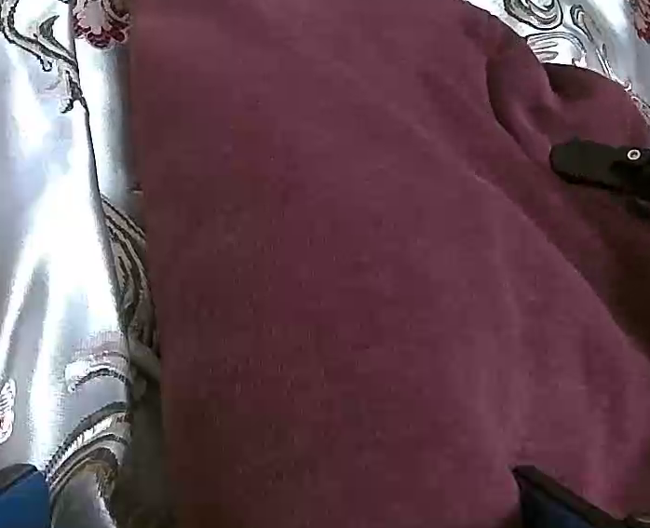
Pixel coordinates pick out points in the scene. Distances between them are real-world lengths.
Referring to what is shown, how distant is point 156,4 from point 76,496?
171 mm

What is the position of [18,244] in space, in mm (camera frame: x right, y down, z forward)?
(-80, -6, 170)

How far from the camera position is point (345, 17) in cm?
26.3

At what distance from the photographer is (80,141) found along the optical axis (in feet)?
0.663

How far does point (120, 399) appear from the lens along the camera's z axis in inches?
6.39

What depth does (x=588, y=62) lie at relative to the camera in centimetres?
37.0

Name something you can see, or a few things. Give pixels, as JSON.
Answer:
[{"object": "folded maroon garment", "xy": [386, 264]}]

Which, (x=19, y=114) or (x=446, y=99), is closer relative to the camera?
(x=19, y=114)

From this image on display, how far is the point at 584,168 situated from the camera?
241 millimetres

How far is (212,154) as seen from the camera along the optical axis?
0.188 meters

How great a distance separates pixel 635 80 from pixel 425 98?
0.237 meters

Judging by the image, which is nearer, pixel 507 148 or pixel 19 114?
pixel 19 114

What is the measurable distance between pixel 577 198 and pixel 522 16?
0.182 meters

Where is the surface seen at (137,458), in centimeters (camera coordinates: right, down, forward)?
(-4.5, 4.7, 15.8)

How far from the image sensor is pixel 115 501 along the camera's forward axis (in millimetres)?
150

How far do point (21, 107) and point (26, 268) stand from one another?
64 millimetres

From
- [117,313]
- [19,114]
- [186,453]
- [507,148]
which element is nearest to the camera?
[186,453]

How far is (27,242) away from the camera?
172mm
